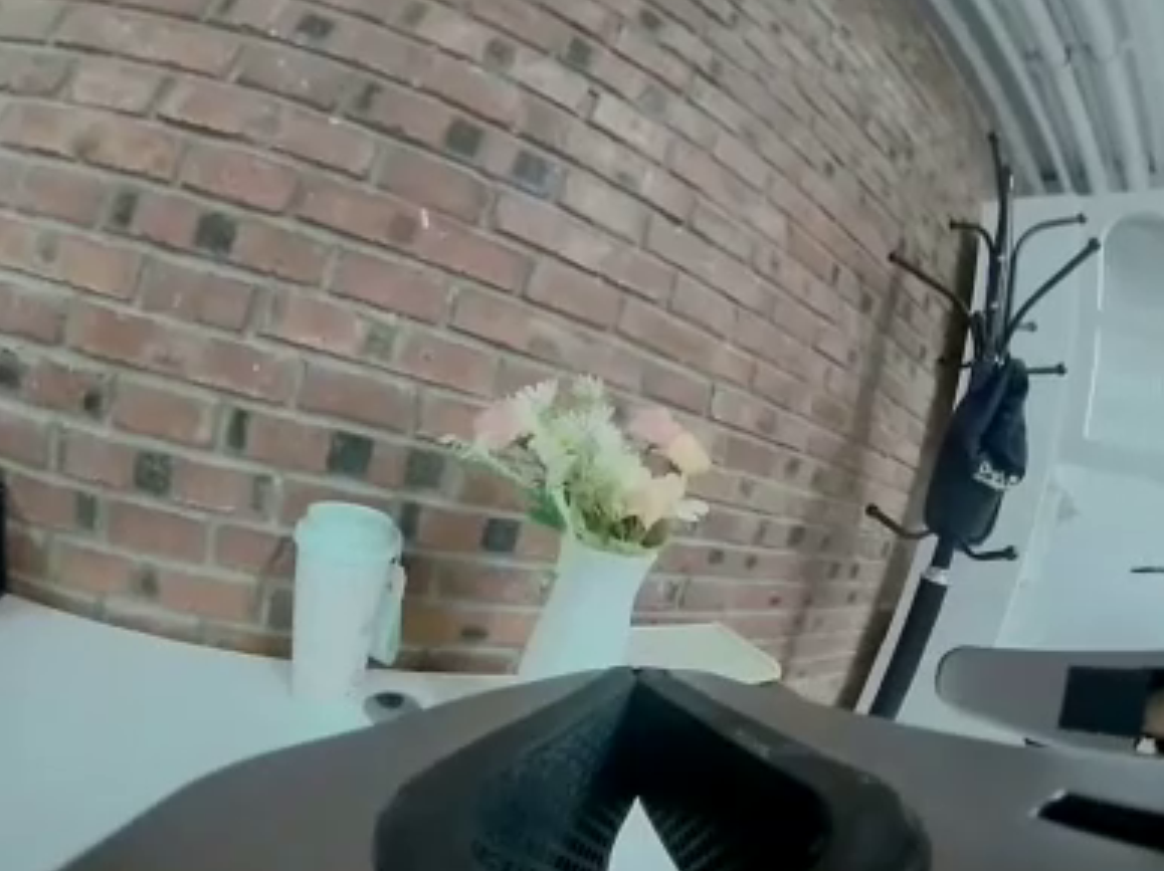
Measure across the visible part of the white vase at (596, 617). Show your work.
Actual size ≈ 6.7 cm
Edge pixels: (548, 604), (629, 626)
Apparent size = √((629 − 548)² + (626 − 604)²) = 84 px
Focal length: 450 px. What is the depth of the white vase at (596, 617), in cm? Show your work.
Distance = focal length × actual size / apparent size = 450 × 6.7 / 84 = 35.9 cm
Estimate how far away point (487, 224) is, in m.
0.45
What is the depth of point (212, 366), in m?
0.34
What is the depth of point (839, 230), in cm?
72.7
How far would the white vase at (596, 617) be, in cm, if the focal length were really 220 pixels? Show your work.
Distance = focal length × actual size / apparent size = 220 × 6.7 / 84 = 17.5 cm
